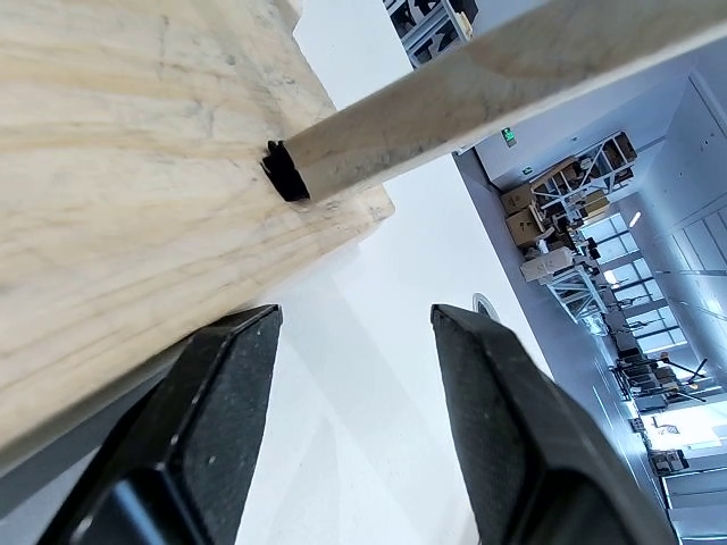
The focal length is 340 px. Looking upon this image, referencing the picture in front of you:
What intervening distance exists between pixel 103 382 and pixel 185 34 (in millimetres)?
91

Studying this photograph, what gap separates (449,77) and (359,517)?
12.7cm

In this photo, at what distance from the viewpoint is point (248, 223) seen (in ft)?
0.283

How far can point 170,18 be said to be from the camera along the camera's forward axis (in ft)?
0.294

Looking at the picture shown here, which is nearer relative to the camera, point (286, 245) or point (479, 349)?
point (479, 349)

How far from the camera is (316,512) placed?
10.2 centimetres

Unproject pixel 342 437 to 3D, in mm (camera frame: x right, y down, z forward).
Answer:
(-6, 50, 121)

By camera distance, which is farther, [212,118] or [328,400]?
[328,400]

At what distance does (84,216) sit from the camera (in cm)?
6.0

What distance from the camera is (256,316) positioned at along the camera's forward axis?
8.0 cm

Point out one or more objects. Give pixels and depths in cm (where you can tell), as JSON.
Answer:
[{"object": "board", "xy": [115, 170], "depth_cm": 6.7}, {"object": "upright leg", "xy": [511, 80]}]

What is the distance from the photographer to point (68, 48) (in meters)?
0.066

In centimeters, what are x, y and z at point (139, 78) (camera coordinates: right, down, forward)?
(-4.9, -4.8, 7.7)

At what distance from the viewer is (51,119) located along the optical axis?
0.061 metres

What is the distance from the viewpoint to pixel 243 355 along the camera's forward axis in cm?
7.2

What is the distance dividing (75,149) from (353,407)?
10.9cm

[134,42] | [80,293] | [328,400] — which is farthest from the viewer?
[328,400]

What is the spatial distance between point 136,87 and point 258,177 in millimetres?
31
